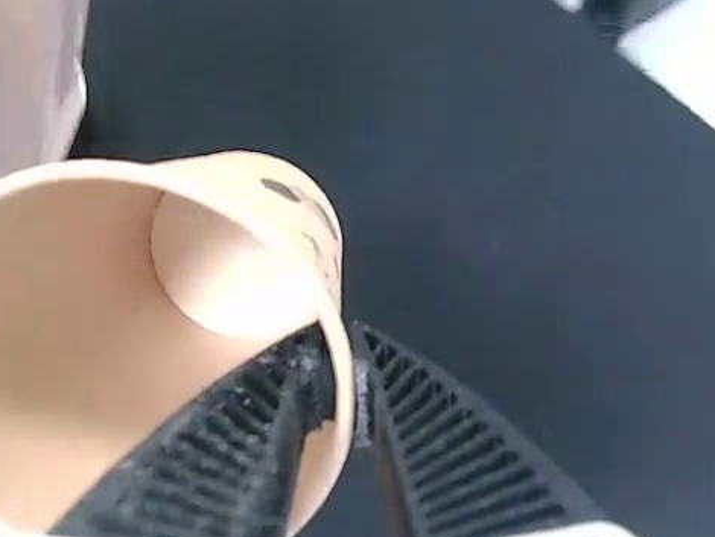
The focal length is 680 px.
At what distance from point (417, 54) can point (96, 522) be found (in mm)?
321

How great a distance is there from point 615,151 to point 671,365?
0.130m

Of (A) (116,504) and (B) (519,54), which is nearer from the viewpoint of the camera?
(A) (116,504)

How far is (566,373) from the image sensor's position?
360 mm

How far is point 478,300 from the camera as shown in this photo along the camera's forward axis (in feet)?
1.150

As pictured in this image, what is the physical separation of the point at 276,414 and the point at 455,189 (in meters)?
0.267

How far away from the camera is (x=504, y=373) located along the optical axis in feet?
1.140

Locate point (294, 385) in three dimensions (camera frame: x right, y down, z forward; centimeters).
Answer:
(-1.0, 1.9, 11.5)

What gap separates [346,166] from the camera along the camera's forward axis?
0.341 metres

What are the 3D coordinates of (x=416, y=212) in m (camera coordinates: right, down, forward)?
(0.030, -0.029, 0.348)

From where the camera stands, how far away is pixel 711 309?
0.401 meters

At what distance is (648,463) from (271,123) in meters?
0.268

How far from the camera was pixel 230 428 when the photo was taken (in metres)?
0.104

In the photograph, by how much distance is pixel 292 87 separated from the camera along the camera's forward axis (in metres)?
0.340

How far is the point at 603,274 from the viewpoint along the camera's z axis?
0.380m

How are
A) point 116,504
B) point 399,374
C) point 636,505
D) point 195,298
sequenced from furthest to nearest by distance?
point 636,505
point 195,298
point 399,374
point 116,504

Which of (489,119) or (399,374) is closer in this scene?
(399,374)

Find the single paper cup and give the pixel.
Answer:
(96, 317)
